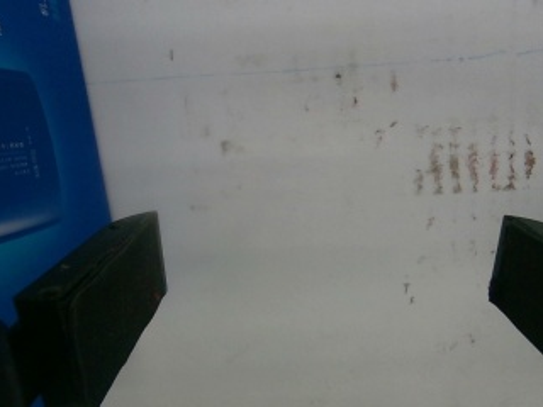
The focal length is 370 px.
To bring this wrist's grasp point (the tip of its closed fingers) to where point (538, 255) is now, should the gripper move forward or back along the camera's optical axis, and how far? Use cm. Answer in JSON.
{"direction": "back", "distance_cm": 3.8}

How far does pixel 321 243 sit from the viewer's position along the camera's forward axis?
229 millimetres

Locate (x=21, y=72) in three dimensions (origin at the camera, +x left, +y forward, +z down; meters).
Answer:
(0.107, 0.162, -0.056)

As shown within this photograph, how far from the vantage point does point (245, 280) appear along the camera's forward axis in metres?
0.238

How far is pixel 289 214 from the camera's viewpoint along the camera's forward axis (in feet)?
0.743

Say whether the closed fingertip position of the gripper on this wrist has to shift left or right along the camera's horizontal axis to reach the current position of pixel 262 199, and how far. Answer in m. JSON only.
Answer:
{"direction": "left", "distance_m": 0.020}

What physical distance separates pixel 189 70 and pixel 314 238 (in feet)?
0.405

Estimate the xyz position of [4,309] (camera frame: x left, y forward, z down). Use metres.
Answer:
(0.103, 0.146, 0.041)

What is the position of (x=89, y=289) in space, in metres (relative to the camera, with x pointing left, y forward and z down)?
(0.031, 0.064, 0.015)

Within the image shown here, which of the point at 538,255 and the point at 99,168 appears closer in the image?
the point at 538,255

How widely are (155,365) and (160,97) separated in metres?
0.178

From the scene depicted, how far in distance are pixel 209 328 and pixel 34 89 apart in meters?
0.168

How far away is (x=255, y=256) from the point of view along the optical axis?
23.4cm

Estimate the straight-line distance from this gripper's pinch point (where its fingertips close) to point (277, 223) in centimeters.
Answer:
11.6

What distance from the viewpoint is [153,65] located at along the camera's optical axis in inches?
8.34

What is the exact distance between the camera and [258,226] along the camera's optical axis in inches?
9.03

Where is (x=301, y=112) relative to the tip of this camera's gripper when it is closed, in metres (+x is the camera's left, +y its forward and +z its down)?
(-0.002, 0.100, -0.060)

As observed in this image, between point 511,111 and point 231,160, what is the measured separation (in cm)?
16.6

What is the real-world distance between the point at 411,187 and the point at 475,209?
0.141ft

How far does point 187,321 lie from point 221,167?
0.106 m

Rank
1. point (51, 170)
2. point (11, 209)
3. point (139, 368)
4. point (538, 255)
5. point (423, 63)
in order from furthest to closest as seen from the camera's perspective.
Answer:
point (139, 368), point (423, 63), point (51, 170), point (11, 209), point (538, 255)

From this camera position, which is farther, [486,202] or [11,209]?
[486,202]

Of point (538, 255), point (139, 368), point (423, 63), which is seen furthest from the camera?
point (139, 368)

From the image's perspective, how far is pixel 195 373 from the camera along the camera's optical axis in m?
0.255

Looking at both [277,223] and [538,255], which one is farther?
[277,223]

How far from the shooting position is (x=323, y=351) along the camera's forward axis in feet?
0.807

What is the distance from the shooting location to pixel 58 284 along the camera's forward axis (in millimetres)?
63
